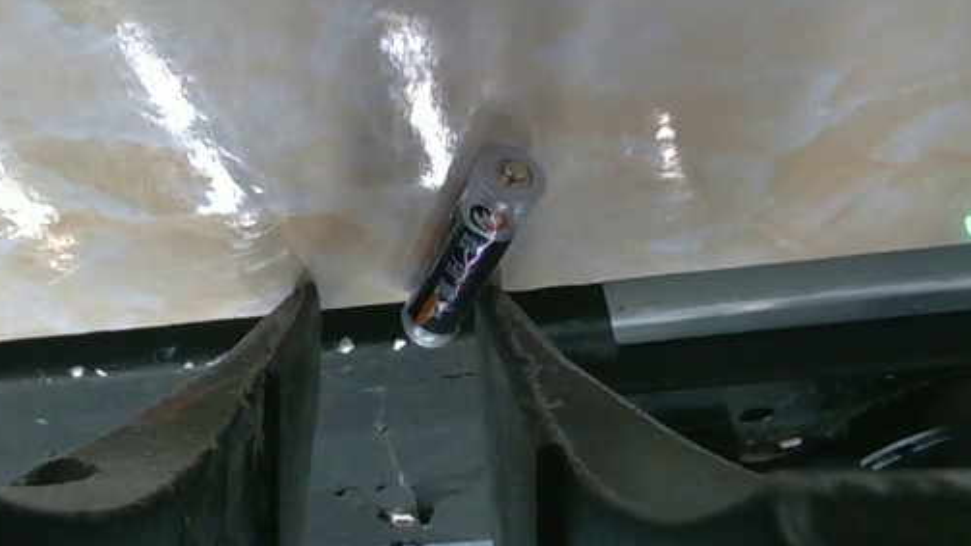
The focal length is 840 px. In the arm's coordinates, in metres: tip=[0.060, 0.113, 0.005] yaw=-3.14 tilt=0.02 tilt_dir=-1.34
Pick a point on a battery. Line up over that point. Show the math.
Battery: pixel (500, 195)
Where the gripper would land: (397, 297)
Gap right in the picture ≈ 0.015 m
Gap up in the picture ≈ 0.033 m
Picture right, in the arm's axes = (cos(yaw), sin(yaw)) = (cos(-3.14), sin(-3.14)) = (-1.000, -0.002)
Picture up, in the arm's axes = (-sin(yaw), cos(yaw)) = (0.002, -1.000)
Move = gap right × picture right + gap up × picture up = 0.015 × (-1.000, -0.002) + 0.033 × (0.002, -1.000) = (-0.015, -0.033) m
Goal = tip + move = (0.060, 0.113) + (-0.015, -0.033) = (0.045, 0.080) m
Length of the move = √((-0.015)² + (-0.033)²) = 0.036 m
Lined up before moving (within 0.02 m)? 0.036 ≥ 0.02, so no
